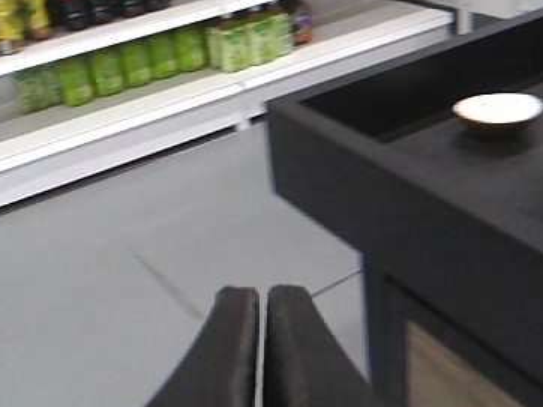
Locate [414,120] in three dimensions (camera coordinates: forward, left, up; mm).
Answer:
(767, -148, 85)

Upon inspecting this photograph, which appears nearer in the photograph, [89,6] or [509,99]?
[509,99]

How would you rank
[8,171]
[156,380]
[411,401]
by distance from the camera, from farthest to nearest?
[8,171]
[156,380]
[411,401]

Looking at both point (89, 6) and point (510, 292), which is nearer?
point (510, 292)

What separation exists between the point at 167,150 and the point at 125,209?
0.385 meters

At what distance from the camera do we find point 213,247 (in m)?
1.954

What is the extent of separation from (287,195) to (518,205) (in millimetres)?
213

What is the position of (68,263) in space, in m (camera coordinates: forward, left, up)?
(1.981, 0.541, -0.159)

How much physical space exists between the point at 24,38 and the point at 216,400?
241.7 centimetres

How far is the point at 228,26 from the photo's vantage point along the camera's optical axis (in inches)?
100.85

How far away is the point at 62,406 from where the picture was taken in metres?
1.521

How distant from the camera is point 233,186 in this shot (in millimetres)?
2232

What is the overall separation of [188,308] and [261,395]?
1.642 m

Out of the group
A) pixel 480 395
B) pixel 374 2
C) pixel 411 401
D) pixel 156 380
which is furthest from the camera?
pixel 374 2

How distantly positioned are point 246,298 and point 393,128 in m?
0.664

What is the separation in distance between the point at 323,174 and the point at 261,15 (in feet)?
6.739

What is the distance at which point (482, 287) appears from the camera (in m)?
0.511

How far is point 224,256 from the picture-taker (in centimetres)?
191.3

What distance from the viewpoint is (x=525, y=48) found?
82.0cm

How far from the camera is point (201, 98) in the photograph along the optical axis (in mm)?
2478

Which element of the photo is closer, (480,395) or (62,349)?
(480,395)

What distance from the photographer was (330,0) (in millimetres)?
3063

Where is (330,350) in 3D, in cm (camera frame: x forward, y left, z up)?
(9.7, -0.7, -1.9)
